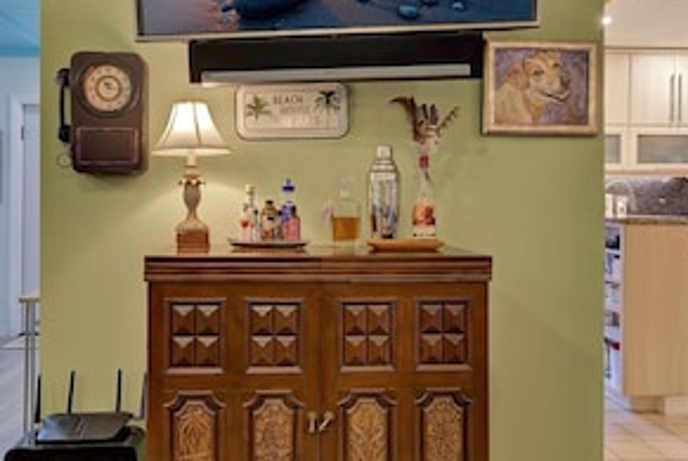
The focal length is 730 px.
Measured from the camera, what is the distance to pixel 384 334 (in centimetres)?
199

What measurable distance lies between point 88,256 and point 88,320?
233 mm

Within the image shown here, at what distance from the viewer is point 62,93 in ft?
8.91

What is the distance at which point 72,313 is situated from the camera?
2785 millimetres

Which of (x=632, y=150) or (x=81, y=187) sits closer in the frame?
(x=81, y=187)

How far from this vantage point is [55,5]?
2.72 m

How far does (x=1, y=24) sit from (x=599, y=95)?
4.34m

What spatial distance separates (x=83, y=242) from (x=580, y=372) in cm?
188

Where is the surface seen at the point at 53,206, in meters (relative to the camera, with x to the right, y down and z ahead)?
(-1.04, -0.09, 2.76)

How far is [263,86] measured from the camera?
2.68m

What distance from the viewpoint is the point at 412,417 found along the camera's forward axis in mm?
1987

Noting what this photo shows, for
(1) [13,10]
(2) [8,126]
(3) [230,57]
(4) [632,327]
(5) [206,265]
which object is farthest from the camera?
(2) [8,126]

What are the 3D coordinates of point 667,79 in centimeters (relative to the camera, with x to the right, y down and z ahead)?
(253, -118, 541)

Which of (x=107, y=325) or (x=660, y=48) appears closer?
(x=107, y=325)

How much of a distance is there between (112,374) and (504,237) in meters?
1.52

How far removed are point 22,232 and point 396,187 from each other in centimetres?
487

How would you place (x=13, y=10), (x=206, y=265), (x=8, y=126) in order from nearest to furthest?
(x=206, y=265)
(x=13, y=10)
(x=8, y=126)

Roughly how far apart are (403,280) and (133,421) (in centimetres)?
126

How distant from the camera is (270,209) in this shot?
90.4 inches

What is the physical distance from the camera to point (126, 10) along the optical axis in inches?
107

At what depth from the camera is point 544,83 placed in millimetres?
2597

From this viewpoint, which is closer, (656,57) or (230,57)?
(230,57)

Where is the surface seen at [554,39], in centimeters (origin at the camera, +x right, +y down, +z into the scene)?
(78, -71, 260)
